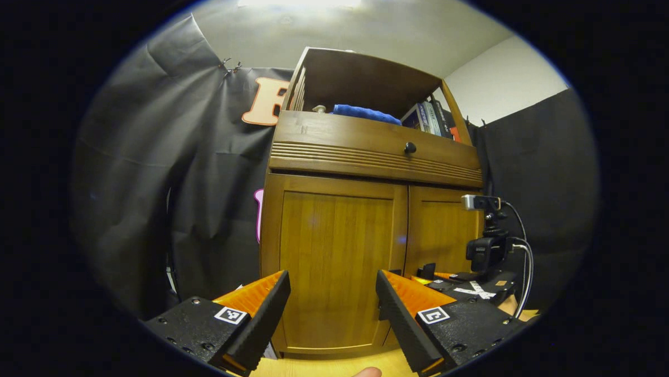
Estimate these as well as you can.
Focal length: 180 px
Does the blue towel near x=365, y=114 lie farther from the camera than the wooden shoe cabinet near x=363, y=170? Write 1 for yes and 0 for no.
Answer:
1
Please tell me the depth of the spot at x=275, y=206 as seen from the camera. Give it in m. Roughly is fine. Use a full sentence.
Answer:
Measured from the camera, the spot at x=275, y=206 is 0.28m away.
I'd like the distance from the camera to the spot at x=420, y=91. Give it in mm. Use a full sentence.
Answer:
Seen from the camera, the spot at x=420, y=91 lies at a depth of 600mm.
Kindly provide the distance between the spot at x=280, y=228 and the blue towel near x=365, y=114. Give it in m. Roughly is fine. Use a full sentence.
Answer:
The actual distance between the spot at x=280, y=228 and the blue towel near x=365, y=114 is close to 0.33m.
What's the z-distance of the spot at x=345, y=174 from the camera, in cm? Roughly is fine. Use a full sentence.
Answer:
The distance between the lens and the spot at x=345, y=174 is 32cm.
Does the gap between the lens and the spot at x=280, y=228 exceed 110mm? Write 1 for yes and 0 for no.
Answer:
1
